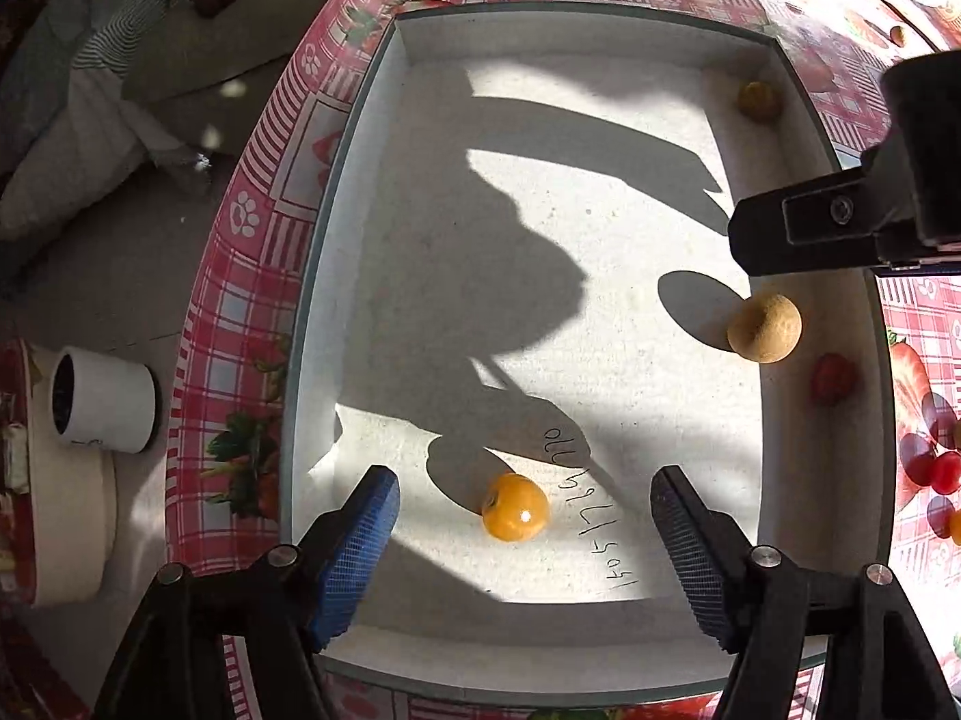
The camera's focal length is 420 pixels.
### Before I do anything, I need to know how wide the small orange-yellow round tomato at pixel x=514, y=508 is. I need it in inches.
Approximately 0.8in.

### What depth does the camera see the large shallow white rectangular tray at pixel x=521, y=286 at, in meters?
Approximately 0.160m.

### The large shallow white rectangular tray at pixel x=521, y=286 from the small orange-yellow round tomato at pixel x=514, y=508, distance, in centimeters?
Approximately 8.2cm.

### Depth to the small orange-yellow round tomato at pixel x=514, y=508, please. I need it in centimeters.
Approximately 12.4cm.

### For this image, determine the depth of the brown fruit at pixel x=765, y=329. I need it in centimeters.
Approximately 12.8cm.

